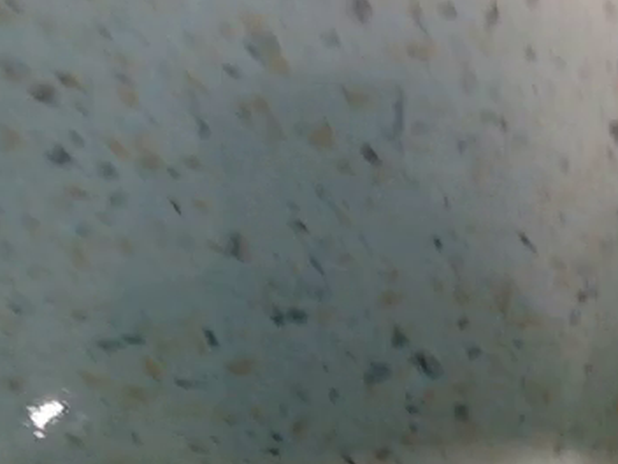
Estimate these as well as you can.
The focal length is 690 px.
How far is the surface at 107,85 from me, looking through this camera? Answer: 9.6 centimeters.
Please tell me the depth of the surface at 165,301 as seen from the camera. Answer: 10.0 centimeters.
depth of the surface at 234,350 Answer: 10.1 centimeters.
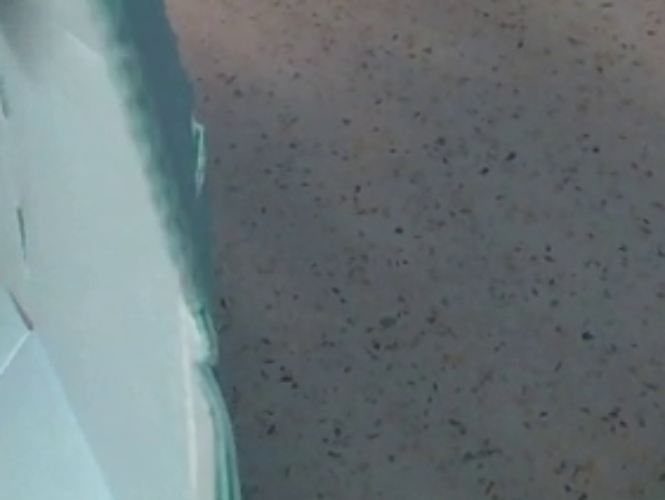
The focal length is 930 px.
How far is the surface at 647,218 from me, looking through this camera? Answer: 33.2 centimeters.
Please tell me the depth of the surface at 501,93 as seen from the camera. Answer: 37.6 centimeters.
depth of the surface at 371,284 Answer: 32.8 centimeters.
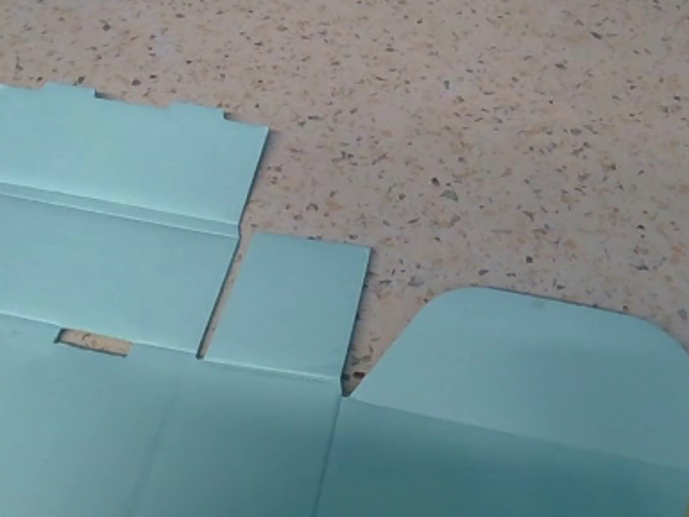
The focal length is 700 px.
How far is the surface at 213,380 from me, looking through this camera? Answer: 18.0 centimeters.
Please tell me the depth of the surface at 428,25 as seen from the camera. Answer: 27.3 centimeters.
depth of the surface at 93,326 Answer: 18.8 centimeters.
